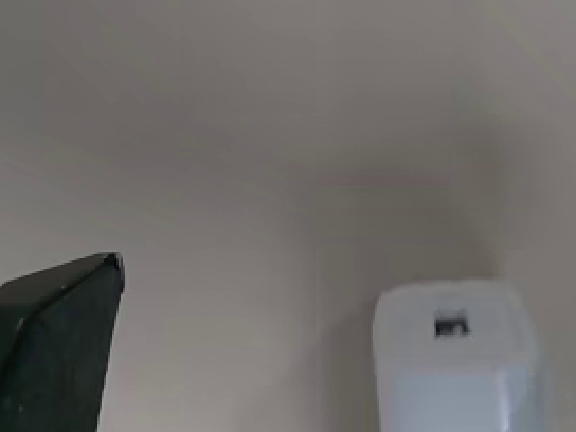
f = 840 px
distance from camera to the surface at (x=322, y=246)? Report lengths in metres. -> Looks like 0.139 m.
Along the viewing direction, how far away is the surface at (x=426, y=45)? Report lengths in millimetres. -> I'd say 131 mm.
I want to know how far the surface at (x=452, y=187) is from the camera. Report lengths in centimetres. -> 13.5 cm.
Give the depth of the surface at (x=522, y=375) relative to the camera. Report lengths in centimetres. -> Around 11.0 cm.
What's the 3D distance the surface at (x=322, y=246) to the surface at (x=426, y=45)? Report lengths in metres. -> I get 0.037 m.
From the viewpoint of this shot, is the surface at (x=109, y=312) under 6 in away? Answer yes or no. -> yes
